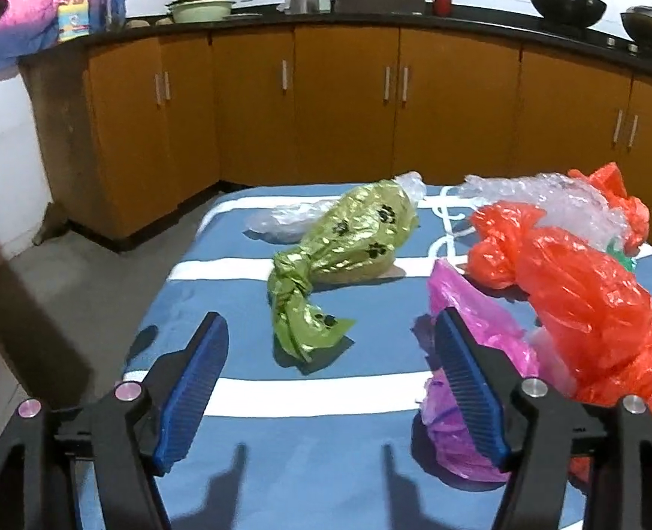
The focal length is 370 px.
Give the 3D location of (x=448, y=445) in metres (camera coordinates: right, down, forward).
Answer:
(0.057, 0.087, 0.155)

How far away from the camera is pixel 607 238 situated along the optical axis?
252 mm

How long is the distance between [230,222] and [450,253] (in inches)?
9.13

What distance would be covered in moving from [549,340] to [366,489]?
124 millimetres

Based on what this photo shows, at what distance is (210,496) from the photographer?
16.0 centimetres

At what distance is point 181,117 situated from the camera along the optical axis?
1.234 meters

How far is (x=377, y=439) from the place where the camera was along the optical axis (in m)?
0.193

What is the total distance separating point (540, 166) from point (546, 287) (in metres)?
1.045

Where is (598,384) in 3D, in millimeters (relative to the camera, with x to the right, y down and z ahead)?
(133, 64, 140)

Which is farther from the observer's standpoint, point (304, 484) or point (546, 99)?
point (546, 99)

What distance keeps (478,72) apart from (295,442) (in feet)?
3.598

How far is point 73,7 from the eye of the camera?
3.220 ft

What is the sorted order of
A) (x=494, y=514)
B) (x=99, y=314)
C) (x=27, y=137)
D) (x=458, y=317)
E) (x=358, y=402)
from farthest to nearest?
(x=27, y=137), (x=99, y=314), (x=358, y=402), (x=494, y=514), (x=458, y=317)

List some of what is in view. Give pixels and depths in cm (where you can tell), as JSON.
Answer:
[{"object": "pink bag", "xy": [465, 309]}, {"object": "big orange bag", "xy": [592, 305], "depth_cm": 14.6}, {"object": "blue striped worktop", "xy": [274, 491], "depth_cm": 16.6}, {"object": "knotted green bag", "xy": [340, 251], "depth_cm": 28.7}]

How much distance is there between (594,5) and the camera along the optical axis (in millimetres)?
734

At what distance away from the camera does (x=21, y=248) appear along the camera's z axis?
122.4 centimetres

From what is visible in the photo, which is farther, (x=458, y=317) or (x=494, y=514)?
(x=494, y=514)

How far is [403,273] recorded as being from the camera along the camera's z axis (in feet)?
1.060
